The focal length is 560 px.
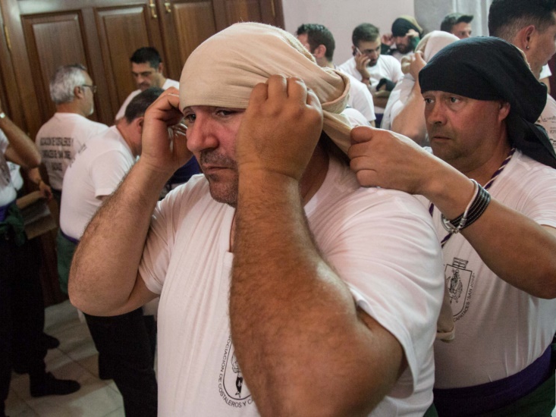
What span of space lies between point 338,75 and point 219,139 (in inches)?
10.3

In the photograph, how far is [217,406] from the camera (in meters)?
0.97

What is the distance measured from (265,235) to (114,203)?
52cm

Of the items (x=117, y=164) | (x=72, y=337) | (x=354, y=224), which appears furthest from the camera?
(x=72, y=337)

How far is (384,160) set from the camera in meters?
0.98

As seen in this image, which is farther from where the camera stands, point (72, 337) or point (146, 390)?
point (72, 337)

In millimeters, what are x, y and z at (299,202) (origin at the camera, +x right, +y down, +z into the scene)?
(33, -10, 860)

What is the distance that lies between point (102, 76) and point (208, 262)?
3.51m

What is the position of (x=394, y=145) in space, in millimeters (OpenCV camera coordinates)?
(206, -111, 1018)

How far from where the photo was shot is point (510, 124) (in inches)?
60.7

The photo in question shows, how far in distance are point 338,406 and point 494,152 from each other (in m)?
1.07

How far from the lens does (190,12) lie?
4.44m

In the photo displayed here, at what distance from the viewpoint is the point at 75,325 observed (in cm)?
396

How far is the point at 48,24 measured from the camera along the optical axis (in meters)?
3.91

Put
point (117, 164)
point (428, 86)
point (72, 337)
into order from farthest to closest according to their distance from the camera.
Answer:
point (72, 337) → point (117, 164) → point (428, 86)

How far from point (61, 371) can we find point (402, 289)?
3.08m

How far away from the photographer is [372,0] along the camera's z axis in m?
5.43

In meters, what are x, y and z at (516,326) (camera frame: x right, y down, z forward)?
(0.57, 0.28, 1.39)

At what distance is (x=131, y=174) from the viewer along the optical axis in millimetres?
1218

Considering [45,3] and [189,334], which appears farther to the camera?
[45,3]

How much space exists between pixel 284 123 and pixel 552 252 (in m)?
0.66

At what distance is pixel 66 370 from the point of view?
3.36 metres

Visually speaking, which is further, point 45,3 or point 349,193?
point 45,3
